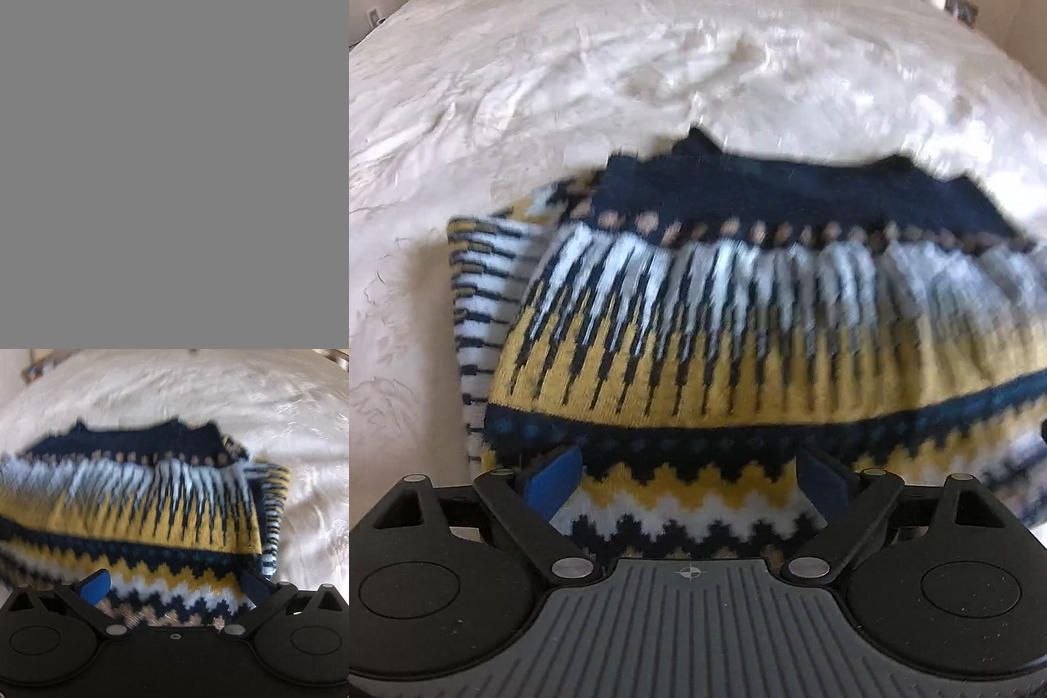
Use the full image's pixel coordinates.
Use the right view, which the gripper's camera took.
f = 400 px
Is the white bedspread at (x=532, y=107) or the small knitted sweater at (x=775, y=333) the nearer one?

small knitted sweater

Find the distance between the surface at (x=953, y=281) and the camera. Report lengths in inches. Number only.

7.4

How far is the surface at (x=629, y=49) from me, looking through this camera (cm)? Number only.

31.7

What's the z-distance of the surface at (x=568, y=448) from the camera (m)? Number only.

0.119

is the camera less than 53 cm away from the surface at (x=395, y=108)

Yes

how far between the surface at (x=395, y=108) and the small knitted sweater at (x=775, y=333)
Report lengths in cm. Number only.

44.3

